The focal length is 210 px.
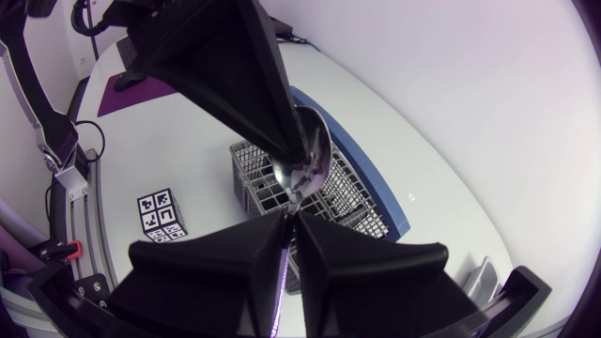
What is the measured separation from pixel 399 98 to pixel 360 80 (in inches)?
7.34

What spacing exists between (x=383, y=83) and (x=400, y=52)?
141 millimetres

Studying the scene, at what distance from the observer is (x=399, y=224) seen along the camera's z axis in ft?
0.504

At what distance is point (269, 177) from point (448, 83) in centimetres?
60.8

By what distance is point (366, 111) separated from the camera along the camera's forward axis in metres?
0.634

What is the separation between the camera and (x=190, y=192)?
1.163ft

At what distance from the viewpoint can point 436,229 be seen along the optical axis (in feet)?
1.316

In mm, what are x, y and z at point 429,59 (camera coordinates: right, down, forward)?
(431, -309, 516)

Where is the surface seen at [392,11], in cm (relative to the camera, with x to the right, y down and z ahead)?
(33.9, -49.7, 54.0)

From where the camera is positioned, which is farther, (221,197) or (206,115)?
(206,115)

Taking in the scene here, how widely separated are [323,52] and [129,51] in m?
0.883

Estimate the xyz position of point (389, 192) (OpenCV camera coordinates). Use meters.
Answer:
(0.083, 0.029, 0.167)

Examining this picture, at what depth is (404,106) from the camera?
0.665 m

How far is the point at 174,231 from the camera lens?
272 millimetres

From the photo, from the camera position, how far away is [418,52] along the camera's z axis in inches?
21.13

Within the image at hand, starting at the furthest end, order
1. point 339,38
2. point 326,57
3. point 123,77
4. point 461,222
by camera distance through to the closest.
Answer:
point 326,57 → point 339,38 → point 123,77 → point 461,222

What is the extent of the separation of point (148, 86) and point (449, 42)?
91.3cm

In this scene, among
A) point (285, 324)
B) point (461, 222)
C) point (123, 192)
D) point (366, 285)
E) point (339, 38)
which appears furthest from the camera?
point (339, 38)

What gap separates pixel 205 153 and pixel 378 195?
35.7 cm

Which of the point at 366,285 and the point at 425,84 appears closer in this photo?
the point at 366,285

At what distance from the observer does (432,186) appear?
48.7cm

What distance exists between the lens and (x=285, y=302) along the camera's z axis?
0.886 ft

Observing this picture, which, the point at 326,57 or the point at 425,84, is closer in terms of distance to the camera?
the point at 425,84
